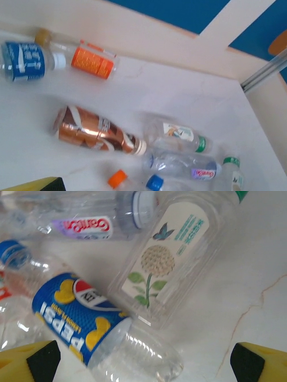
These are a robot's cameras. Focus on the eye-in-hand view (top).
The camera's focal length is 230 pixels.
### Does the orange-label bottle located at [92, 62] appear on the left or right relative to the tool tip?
Left.

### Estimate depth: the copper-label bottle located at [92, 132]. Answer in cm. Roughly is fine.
36 centimeters.

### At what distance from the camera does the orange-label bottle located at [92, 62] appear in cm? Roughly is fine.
44 centimeters.

